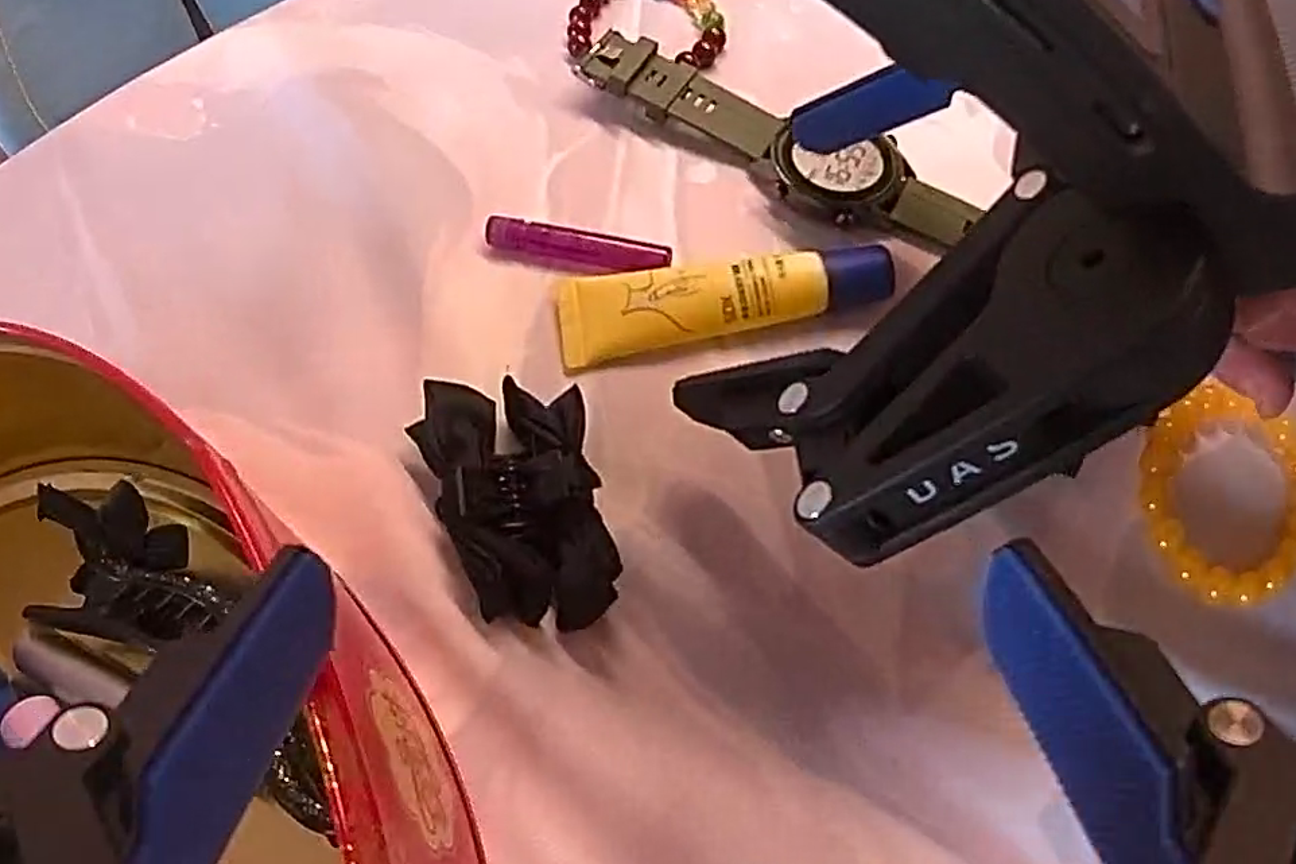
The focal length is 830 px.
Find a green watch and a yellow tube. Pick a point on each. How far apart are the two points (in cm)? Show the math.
Green watch: pixel (853, 188), depth ≈ 26.3 cm
Yellow tube: pixel (621, 316), depth ≈ 23.6 cm
Gap across the image ≈ 8.6 cm
Depth gap = 26.3 − 23.6 = 2.7 cm
Straight-line distance = √(gap across the image² + depth gap²) = √(8.6² + 2.7²) = 9.0 cm
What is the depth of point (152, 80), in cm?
32.1
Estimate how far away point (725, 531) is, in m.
0.211
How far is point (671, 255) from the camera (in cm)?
26.1
